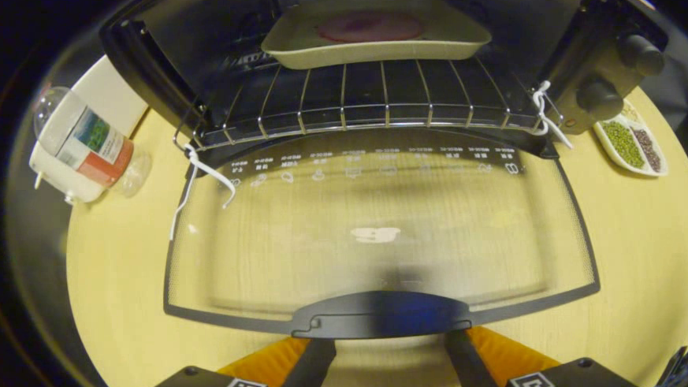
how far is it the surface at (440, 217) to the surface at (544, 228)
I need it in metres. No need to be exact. 0.08 metres
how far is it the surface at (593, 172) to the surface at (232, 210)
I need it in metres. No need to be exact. 0.32 metres
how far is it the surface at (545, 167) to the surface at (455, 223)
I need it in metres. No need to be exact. 0.10 metres
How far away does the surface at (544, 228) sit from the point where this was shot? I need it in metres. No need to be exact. 0.14 metres
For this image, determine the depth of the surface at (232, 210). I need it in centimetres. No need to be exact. 18 centimetres
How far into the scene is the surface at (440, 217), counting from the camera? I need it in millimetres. 155 millimetres
